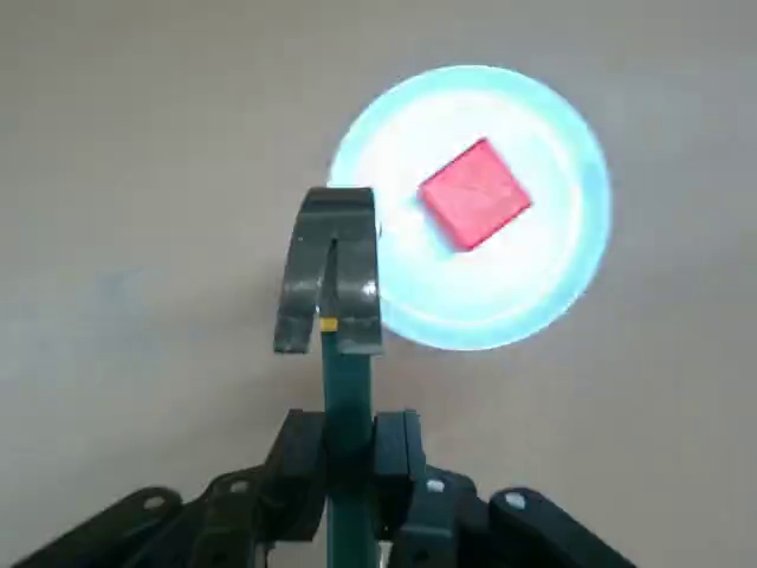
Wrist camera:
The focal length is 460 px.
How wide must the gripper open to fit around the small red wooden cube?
0.051 m.
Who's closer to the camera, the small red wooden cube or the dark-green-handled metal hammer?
The dark-green-handled metal hammer.
